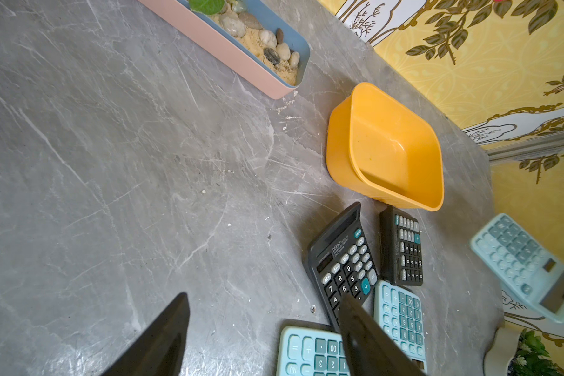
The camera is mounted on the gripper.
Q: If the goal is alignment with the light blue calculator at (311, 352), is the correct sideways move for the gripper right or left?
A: right
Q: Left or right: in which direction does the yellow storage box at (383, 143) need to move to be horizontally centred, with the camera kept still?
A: left
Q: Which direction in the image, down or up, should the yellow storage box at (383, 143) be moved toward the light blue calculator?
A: down
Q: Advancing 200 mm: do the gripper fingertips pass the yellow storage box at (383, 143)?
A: nope
